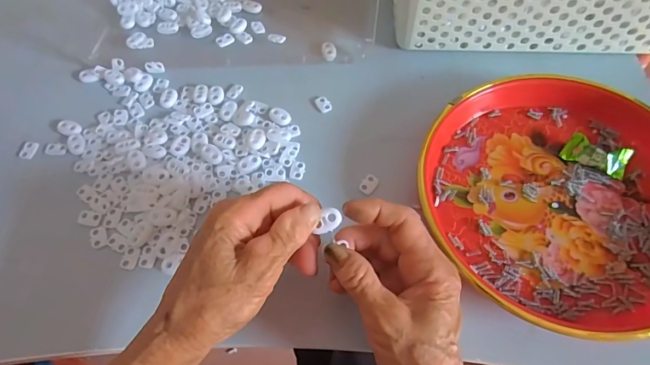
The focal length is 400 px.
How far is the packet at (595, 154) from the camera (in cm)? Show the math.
Edge pixels: (566, 143), (627, 165)
Actual span ≈ 5.5 cm
Span in pixels = sqrt((627 - 566)^2 + (165 - 143)^2) = 65 px
Distance = focal length * actual span / span in pixels = 400 * 5.5 / 65 = 33.8 cm
